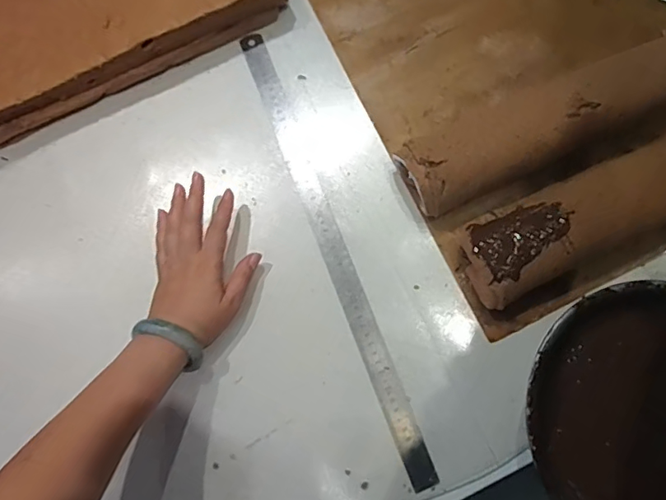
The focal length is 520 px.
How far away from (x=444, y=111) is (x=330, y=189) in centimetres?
16.0

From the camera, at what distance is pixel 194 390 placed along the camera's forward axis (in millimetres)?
546

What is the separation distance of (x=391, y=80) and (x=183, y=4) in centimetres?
23.9

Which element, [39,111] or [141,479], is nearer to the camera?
[141,479]

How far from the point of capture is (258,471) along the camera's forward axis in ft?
1.722

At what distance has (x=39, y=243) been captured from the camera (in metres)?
0.597

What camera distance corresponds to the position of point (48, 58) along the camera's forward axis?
1.896 ft

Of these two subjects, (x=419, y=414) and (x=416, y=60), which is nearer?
(x=419, y=414)

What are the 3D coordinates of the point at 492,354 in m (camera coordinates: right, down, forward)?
(0.169, 0.109, 0.530)

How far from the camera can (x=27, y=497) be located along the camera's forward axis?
38.2 centimetres

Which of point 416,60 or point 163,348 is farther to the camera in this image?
point 416,60

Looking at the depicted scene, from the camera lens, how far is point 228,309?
1.722 ft

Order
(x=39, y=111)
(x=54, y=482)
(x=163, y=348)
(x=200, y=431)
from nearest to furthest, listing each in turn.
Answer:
(x=54, y=482), (x=163, y=348), (x=200, y=431), (x=39, y=111)

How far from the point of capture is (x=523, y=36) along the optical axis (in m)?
0.600

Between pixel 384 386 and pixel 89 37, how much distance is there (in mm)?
481

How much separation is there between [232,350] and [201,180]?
6.99 inches

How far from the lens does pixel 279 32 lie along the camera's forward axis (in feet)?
2.038

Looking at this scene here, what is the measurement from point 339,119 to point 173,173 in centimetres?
19.7

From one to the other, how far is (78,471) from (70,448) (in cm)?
1.8

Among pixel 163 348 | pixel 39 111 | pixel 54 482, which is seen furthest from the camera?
pixel 39 111

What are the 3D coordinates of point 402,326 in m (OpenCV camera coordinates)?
(0.076, 0.081, 0.546)

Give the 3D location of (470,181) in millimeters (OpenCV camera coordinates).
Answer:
(140, -69, 507)

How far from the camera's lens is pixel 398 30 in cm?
60.9
